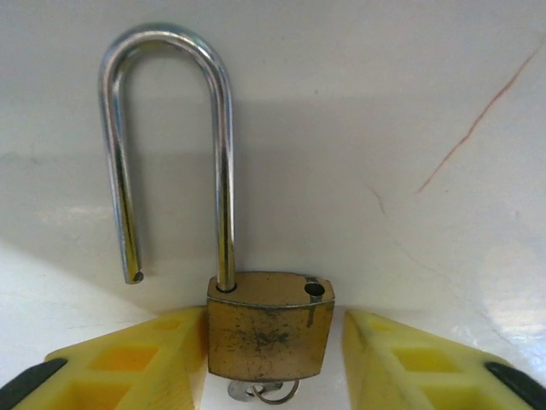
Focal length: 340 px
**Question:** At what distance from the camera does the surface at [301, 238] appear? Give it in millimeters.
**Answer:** 83 mm

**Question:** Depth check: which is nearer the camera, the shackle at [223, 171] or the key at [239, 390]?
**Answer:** the shackle

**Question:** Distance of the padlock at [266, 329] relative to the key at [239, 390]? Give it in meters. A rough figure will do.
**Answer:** 0.03 m

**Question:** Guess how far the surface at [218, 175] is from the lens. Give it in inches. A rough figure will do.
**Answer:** 3 in

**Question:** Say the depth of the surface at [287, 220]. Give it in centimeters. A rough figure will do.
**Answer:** 8 cm

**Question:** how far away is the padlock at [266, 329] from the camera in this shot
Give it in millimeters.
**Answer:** 81 mm

